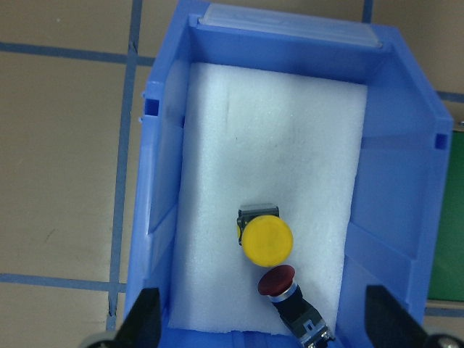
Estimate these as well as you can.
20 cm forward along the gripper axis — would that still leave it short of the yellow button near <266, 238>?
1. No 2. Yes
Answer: 1.
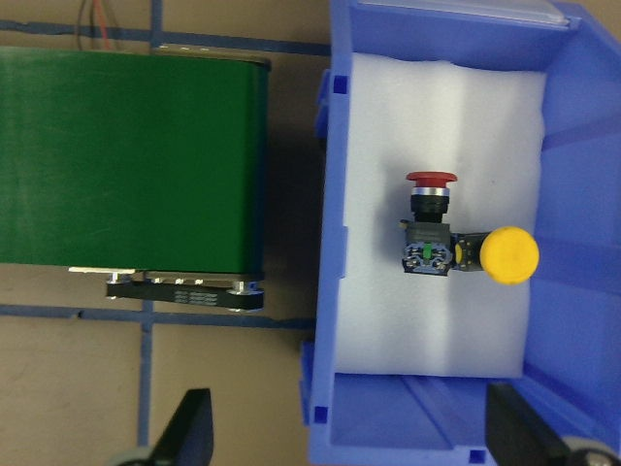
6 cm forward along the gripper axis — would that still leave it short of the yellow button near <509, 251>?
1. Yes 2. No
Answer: 1.
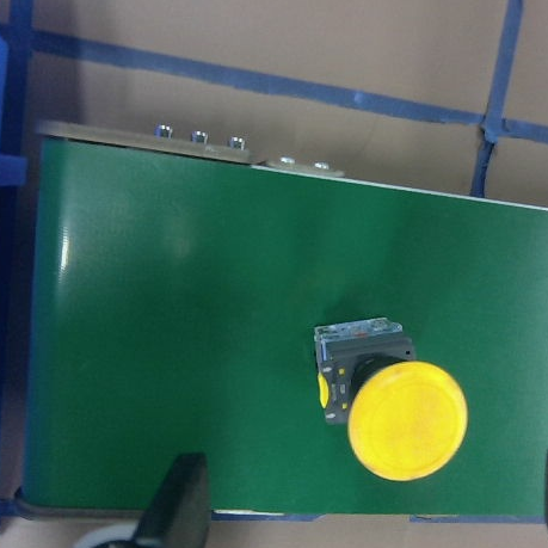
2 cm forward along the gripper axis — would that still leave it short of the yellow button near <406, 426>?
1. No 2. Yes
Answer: 2.
